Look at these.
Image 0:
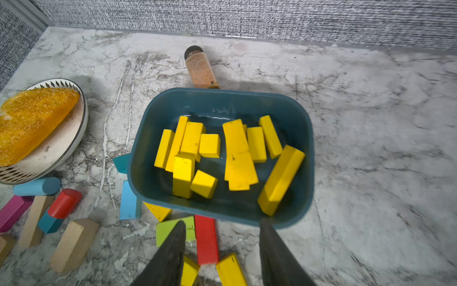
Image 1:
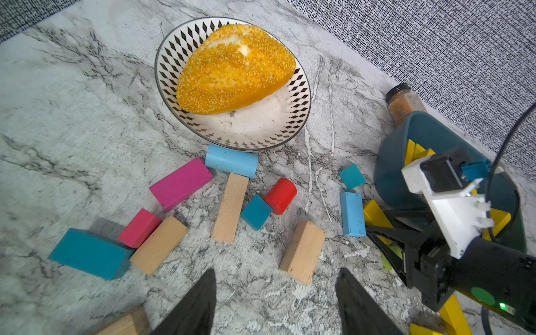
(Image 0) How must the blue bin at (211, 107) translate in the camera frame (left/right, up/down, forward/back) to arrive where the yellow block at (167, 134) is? 7.5 centimeters to the left, 4.4 centimeters down and 0.9 centimeters back.
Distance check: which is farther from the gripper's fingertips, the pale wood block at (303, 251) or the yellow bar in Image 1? The yellow bar.
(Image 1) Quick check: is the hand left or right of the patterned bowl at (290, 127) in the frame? Left.
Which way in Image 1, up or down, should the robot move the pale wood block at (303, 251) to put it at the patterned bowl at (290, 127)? Up.
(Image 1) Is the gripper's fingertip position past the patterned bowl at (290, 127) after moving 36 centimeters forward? Yes.
